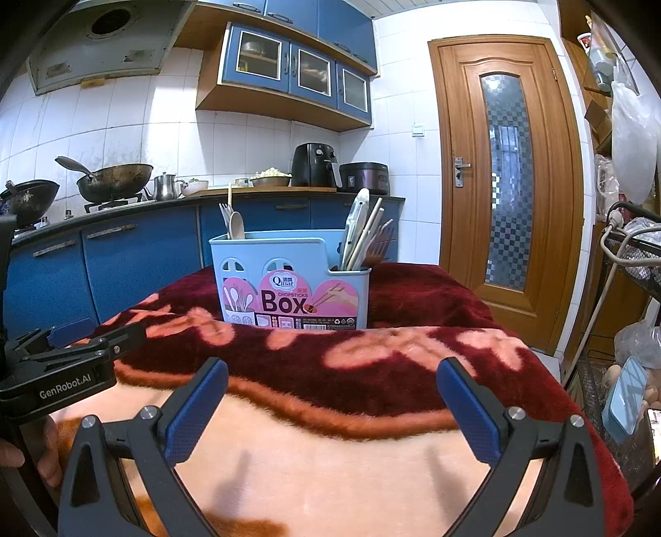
- By what amount is the spot at pixel column 333, row 213 deeper than the box at column 289, row 264 in cm?
- It's 84.4 centimetres deeper.
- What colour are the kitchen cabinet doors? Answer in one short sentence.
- The kitchen cabinet doors are blue.
- What is the distance between the camera and the blanket at column 331, row 475 in cm?
- Around 11.1 centimetres.
- What distance is the wooden door at column 510, row 198 from the camera at in cm?
- Looks like 106.8 centimetres.
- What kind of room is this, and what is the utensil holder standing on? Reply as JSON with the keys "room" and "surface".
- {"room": "kitchen", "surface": "blanket"}
- Which is closer: the spot at pixel column 224, row 450, the spot at pixel column 393, row 260?
- Closer: the spot at pixel column 224, row 450
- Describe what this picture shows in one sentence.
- A gripper camera looks across a patterned blanket at a plastic holder with utensils in it, with a kitchen counter, cabinets and a door behind.
